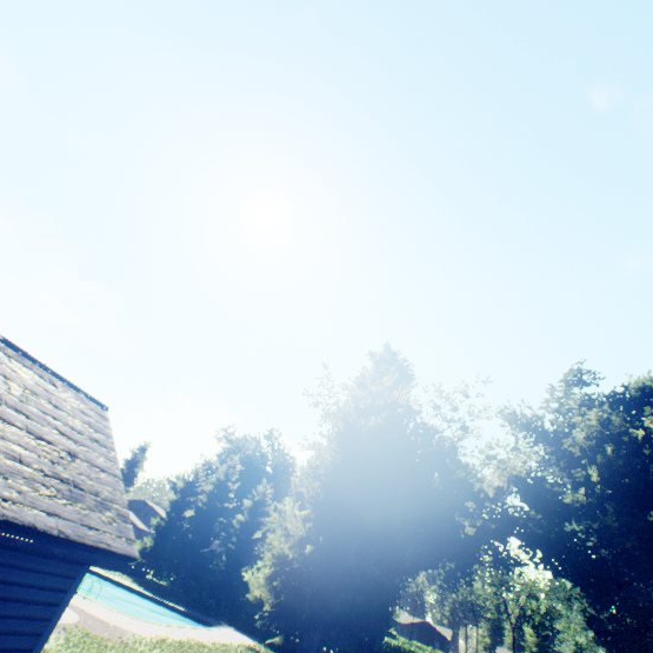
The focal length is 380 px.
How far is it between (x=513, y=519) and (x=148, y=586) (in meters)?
38.7

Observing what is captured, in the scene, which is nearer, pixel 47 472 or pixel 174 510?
pixel 47 472

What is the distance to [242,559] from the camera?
3786cm

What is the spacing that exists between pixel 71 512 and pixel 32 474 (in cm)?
75

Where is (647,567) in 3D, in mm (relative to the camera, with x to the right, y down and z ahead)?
(29186, 22010, 32165)

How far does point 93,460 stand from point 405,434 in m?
21.6

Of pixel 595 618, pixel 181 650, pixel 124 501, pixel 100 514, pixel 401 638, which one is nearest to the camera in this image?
pixel 100 514

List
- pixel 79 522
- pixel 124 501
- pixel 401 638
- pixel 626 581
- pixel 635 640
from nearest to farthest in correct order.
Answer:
pixel 79 522
pixel 124 501
pixel 626 581
pixel 635 640
pixel 401 638

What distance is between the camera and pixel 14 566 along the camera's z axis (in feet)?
15.6

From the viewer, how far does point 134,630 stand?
58.9 feet

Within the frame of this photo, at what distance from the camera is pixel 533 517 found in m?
41.5

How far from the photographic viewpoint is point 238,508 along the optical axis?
61.5m

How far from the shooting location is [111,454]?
24.4ft

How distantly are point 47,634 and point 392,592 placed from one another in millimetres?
22875

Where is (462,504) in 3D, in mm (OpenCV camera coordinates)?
(15978, 20856, 42406)

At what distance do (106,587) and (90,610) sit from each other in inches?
645

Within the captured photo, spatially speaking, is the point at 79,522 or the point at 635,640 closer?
the point at 79,522

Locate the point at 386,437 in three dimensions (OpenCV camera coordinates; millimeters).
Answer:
(4454, 8195, 26987)

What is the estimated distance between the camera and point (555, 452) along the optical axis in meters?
41.1

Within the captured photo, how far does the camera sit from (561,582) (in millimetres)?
48730

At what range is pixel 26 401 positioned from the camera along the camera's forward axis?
6.24 metres

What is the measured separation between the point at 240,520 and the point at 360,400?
19581 millimetres

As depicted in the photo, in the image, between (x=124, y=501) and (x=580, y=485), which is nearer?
(x=124, y=501)
